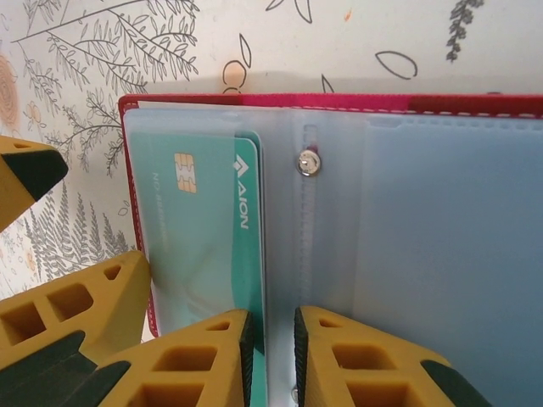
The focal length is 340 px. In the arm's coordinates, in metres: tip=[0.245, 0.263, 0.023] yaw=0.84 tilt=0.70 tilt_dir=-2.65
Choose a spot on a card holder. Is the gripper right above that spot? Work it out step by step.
Card holder: at (339, 103)
Spot straight below the gripper: (278, 321)
Error right in the image ~ 0.014 m
Error up in the image ~ 0.059 m
Image right, in the arm's axes = (cos(yaw), sin(yaw)) = (cos(0.84), sin(0.84)) = (0.667, 0.745)
Image up, in the arm's axes = (-sin(yaw), cos(yaw)) = (-0.745, 0.667)
Move = error right * image right + error up * image up = 0.014 * (0.667, 0.745) + 0.059 * (-0.745, 0.667) = (-0.035, 0.050) m
Target = tip + move = (0.245, 0.263) + (-0.035, 0.050) = (0.210, 0.313) m
Distance to move = sqrt((-0.035)**2 + 0.050**2) = 0.061 m
Lined up (within 0.02 m)? 0.061 >= 0.02, so no
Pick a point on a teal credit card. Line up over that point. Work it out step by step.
Teal credit card: at (212, 246)
Spot straight below the gripper: (278, 321)
Error right in the image ~ -0.019 m
Error up in the image ~ 0.020 m
Image right, in the arm's axes = (cos(yaw), sin(yaw)) = (cos(0.84), sin(0.84)) = (0.667, 0.745)
Image up, in the arm's axes = (-sin(yaw), cos(yaw)) = (-0.745, 0.667)
Move = error right * image right + error up * image up = -0.019 * (0.667, 0.745) + 0.020 * (-0.745, 0.667) = (-0.028, -0.001) m
Target = tip + move = (0.245, 0.263) + (-0.028, -0.001) = (0.217, 0.262) m
Distance to move = sqrt((-0.028)**2 + (-0.001)**2) = 0.028 m
Lined up to begin with (within 0.02 m)? 0.028 >= 0.02, so no
